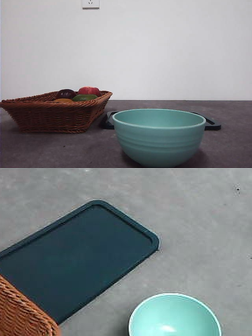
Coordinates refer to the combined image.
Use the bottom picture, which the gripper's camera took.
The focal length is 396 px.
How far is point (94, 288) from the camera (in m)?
0.60
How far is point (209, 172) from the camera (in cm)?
85.2
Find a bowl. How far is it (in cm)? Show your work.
Location: (175, 333)
Edges: (129, 335), (221, 335)
Span in pixels = 221 - 129 = 92 px
True span ≈ 12.3 cm
Distance from the camera = focal length · true span / span in pixels = 396 · 12.3 / 92 = 52.9 cm
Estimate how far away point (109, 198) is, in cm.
75.4
